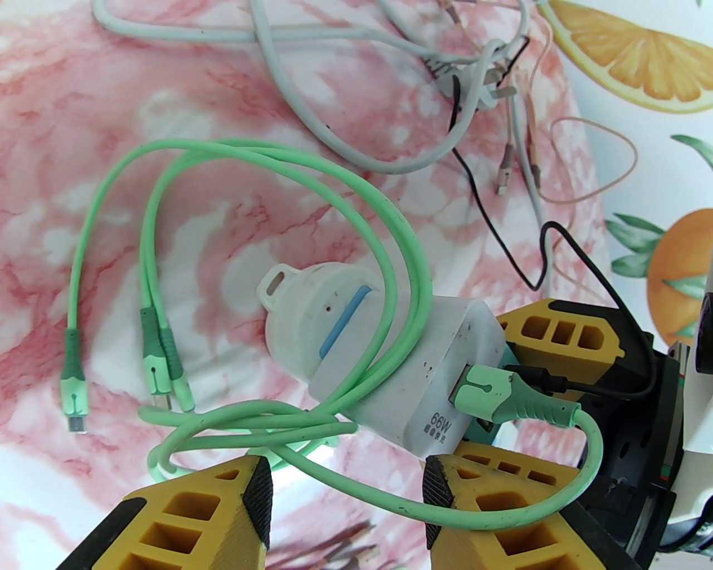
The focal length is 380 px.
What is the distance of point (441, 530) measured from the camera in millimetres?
71

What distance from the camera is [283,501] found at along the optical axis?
158 millimetres

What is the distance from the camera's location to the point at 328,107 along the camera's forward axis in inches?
6.61

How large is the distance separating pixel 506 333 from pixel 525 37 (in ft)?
0.68

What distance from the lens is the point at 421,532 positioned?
21.8 centimetres

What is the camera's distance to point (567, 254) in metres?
0.33

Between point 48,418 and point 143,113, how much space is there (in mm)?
125

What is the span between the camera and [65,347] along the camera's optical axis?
104 millimetres

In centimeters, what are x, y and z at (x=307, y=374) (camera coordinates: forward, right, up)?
(12.9, -1.3, -3.1)

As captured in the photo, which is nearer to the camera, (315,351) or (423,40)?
(315,351)

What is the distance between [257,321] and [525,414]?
0.11 m

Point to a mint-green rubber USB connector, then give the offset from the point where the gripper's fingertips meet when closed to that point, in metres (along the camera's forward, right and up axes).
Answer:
(496,398), offset (0.000, 0.045, 0.016)

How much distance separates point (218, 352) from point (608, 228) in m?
0.59

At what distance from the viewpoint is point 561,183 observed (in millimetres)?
324

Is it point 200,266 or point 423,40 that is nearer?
point 200,266

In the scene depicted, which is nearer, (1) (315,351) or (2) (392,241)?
(1) (315,351)

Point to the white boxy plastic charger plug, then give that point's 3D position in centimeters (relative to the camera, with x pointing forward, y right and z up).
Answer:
(445,350), at (9.8, 2.7, -1.7)

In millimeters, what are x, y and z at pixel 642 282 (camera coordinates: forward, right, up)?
(461, 484, 7)

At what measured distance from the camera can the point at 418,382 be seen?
9.7 centimetres

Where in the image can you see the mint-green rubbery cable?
(267, 150)
